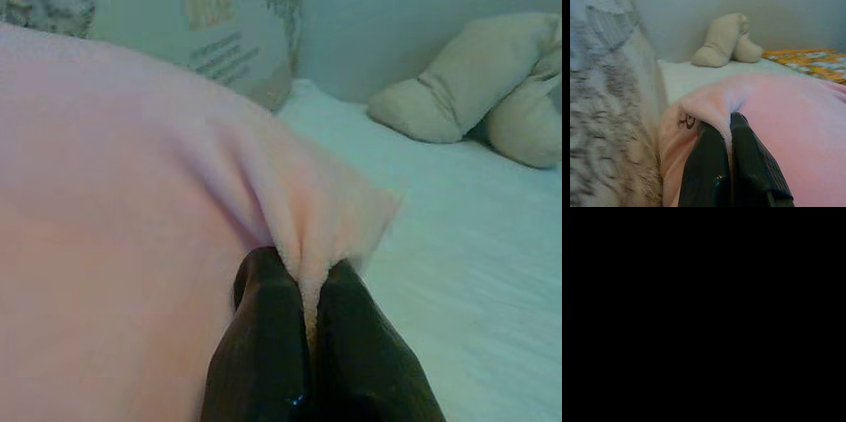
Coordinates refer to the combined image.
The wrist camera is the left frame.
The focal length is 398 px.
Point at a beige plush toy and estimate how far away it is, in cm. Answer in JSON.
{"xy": [472, 90], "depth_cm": 82.4}
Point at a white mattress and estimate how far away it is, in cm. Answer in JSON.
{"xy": [463, 294], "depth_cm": 47.0}
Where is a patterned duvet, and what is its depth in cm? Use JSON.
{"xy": [238, 44], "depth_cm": 68.4}
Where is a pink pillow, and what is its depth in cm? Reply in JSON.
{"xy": [91, 247], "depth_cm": 10.1}
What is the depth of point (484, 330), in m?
0.430
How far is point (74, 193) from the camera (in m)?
0.107
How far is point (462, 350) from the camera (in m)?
0.399
